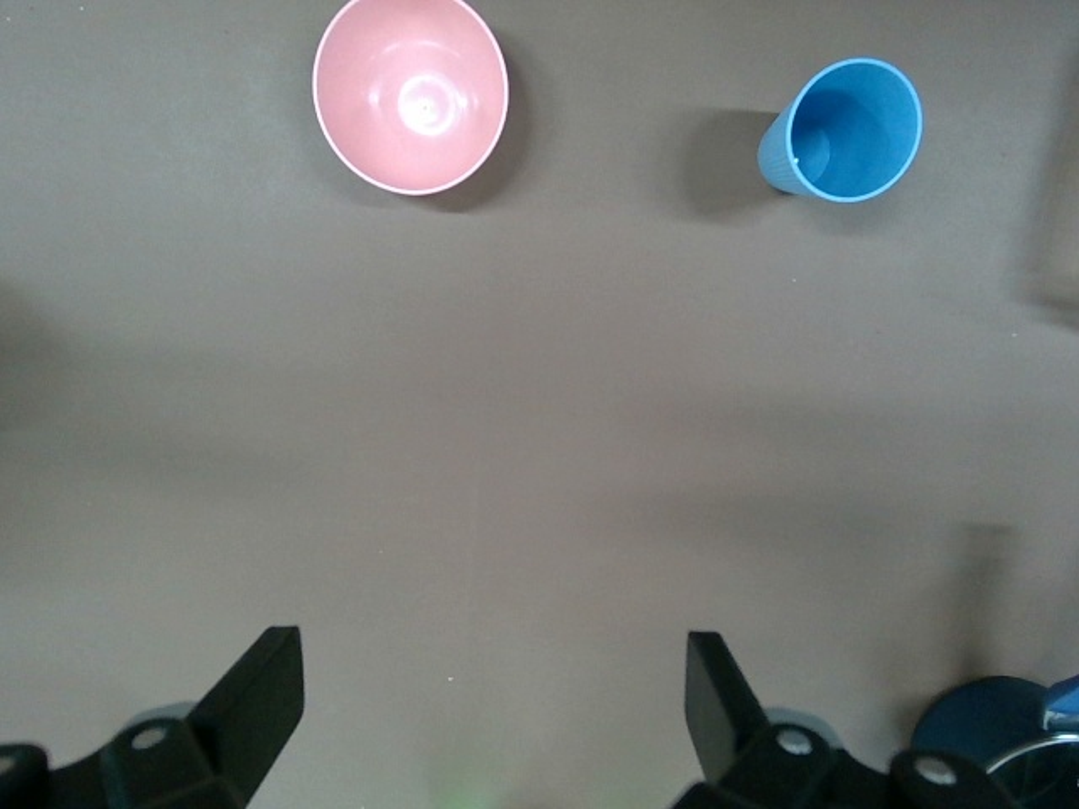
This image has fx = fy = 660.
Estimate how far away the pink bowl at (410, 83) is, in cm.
46.1
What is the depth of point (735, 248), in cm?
51.8
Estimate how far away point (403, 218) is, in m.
0.52
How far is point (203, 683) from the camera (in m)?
0.63
